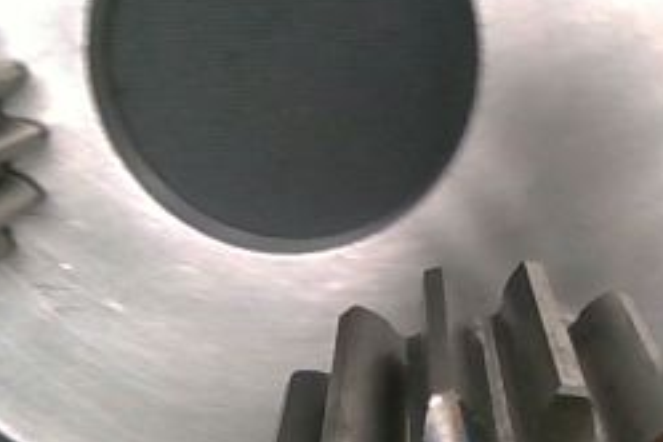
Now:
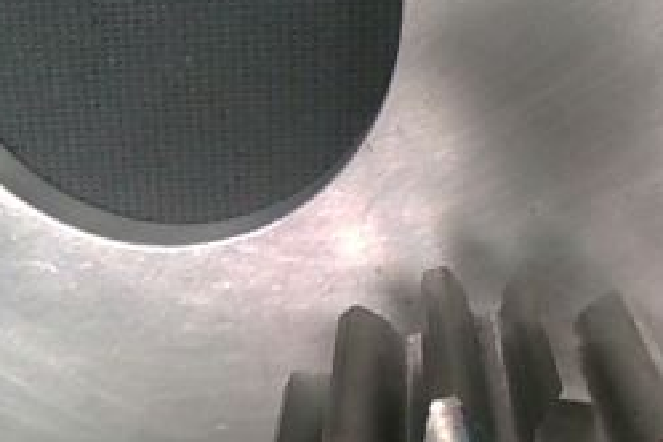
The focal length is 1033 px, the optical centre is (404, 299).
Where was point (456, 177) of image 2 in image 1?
[517, 201]
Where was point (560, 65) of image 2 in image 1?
[601, 113]
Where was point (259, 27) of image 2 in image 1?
[364, 83]
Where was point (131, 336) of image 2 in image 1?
[255, 328]
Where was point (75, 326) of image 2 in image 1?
[210, 319]
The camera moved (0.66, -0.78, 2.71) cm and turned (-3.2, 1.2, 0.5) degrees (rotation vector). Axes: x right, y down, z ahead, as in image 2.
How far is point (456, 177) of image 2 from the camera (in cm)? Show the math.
In image 1: (517, 201)
Lens distortion: small
Corrected for the turn = (517, 201) rotated by (3.2, -1.2, -0.5) degrees = (495, 142)
Disparity in x = 495 - 456 = 39 px
Pixels from centre = 495 - 404 = 91 px
Depth = (focal length * move right - pixels from centre * move ahead) / disparity = (1033 * 0.66 - 91 * 2.71) / 39 = (681.78 - 246.61) / 39 = 435.17 / 39 = 11.2 cm
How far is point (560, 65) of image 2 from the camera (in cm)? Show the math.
In image 1: (601, 113)
Lens distortion: small
Corrected for the turn = (601, 113) rotated by (3.2, -1.2, -0.5) degrees = (579, 52)
Disparity in x = 579 - 560 = 19 px
Pixels from centre = 579 - 404 = 175 px
Depth = (focal length * move right - pixels from centre * move ahead) / disparity = (1033 * 0.66 - 175 * 2.71) / 19 = (681.78 - 474.25) / 19 = 207.53 / 19 = 10.9 cm
